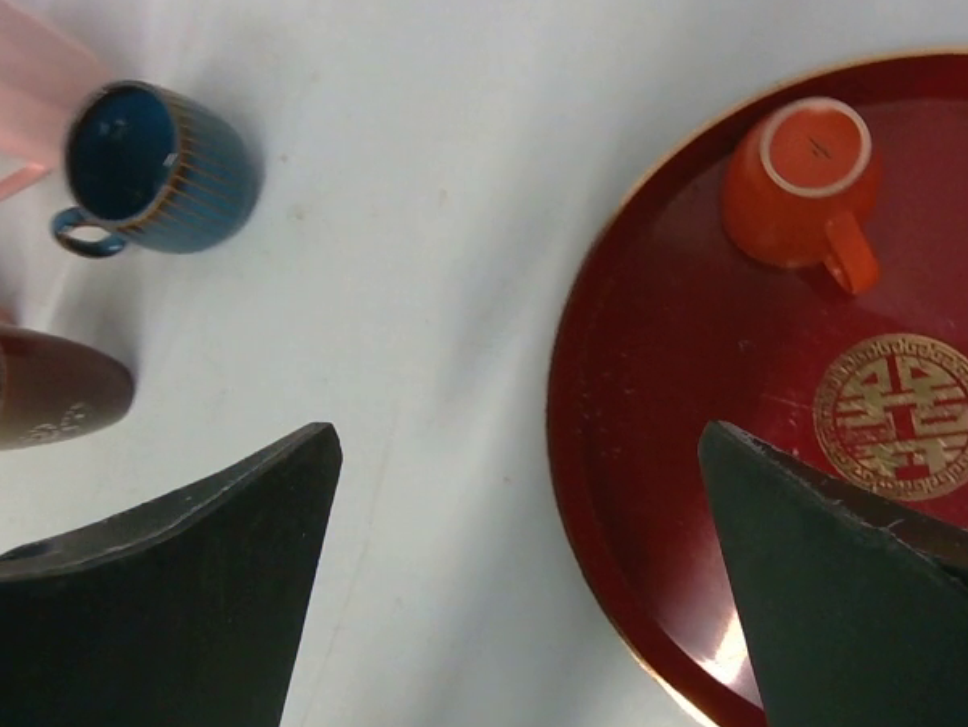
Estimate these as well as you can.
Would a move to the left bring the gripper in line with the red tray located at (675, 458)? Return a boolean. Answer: false
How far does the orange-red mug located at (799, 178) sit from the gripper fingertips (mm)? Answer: 162
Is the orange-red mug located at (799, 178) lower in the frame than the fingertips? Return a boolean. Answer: false
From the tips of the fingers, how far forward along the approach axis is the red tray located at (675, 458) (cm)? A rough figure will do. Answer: 7
